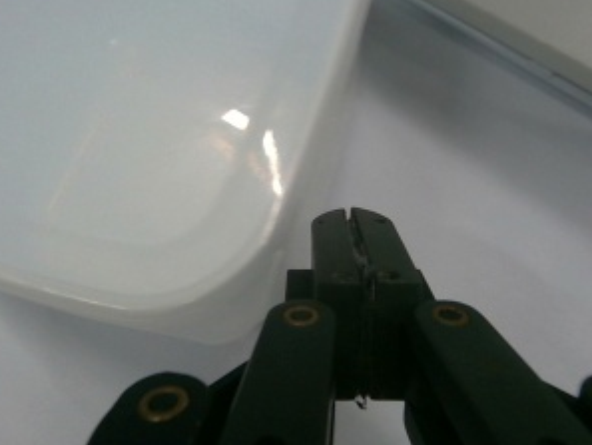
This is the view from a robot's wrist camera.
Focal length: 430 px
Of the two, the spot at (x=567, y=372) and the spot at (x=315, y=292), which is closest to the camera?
spot at (x=315, y=292)
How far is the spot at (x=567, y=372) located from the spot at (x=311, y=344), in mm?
106
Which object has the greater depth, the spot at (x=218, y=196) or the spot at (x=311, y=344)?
spot at (x=218, y=196)
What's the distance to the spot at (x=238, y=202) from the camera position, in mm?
156
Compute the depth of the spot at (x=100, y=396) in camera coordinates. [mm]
143
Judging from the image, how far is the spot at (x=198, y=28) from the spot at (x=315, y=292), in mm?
155
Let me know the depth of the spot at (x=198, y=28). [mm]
190
